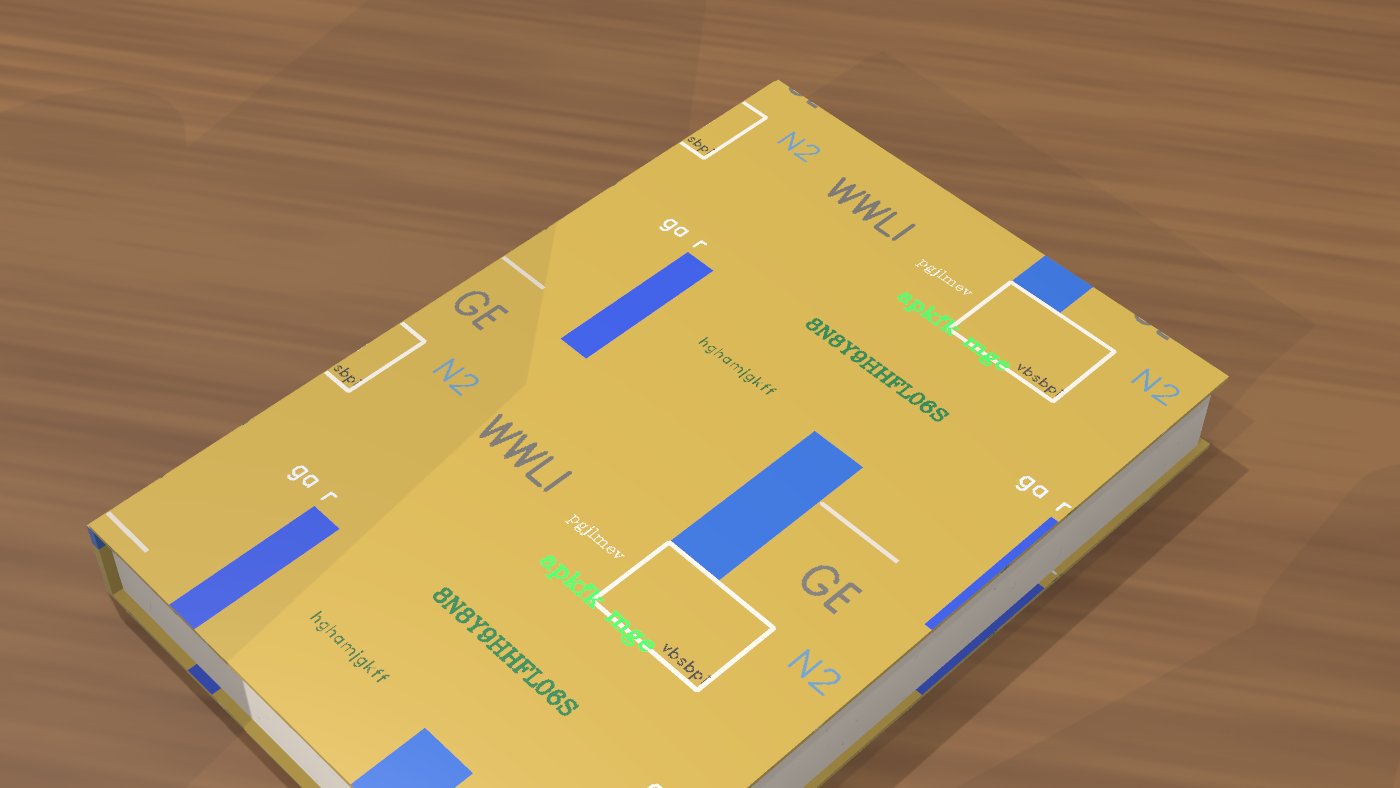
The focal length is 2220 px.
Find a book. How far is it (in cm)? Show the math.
Position in the image: (665, 484)
Edges: (281, 766), (1058, 265)
Span in the image = √((1058 - 281)² + (766 - 265)²) = 925 px
Physical span ≈ 17.3 cm
Distance = focal length · physical span / span in the image = 2220 · 17.3 / 925 = 41.5 cm
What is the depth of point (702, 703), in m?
0.360
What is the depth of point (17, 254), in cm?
45.5
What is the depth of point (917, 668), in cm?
38.0
